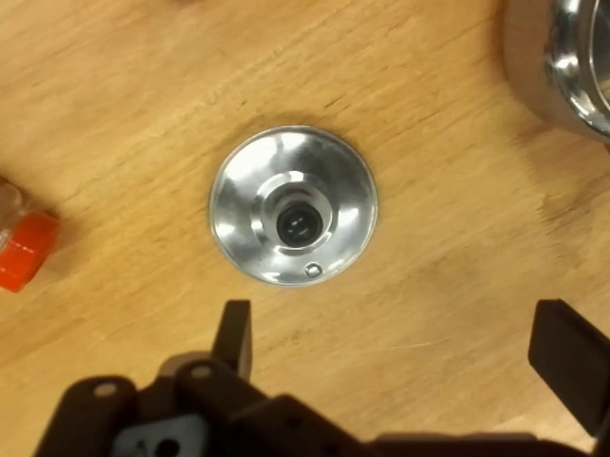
[request] need width of the black knob at (297, 219)
(A) 0.041 m (B) 0.024 m
[reply] B
[request] Tell me the distance from the viewpoint to the black knob at (297, 219).
(A) 0.143 m (B) 0.541 m (C) 0.278 m (D) 1.050 m
[reply] C
[request] Teleop here, how wide is the round silver metal lid at (294, 187) so I can set the jaws?
(A) 0.094 m (B) 0.167 m (C) 0.030 m (D) 0.053 m
[reply] A
[request] Find the depth of the red cap at (30, 242).
(A) 0.261 m (B) 0.375 m (C) 0.181 m
[reply] A
